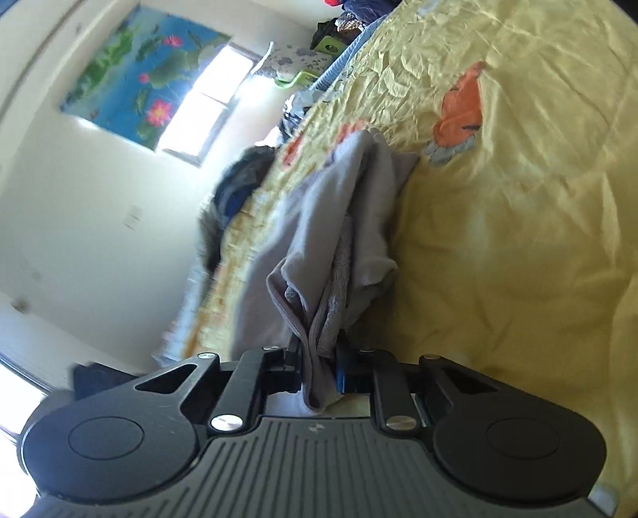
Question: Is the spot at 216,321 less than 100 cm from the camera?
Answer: Yes

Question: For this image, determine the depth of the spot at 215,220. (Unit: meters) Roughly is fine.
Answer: 1.35 m

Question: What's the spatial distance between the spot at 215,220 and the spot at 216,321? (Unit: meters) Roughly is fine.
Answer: 0.83 m

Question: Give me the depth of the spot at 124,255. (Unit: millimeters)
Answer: 2012 mm

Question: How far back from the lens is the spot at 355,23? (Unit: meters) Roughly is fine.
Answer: 1.10 m

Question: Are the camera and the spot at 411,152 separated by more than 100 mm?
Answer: Yes

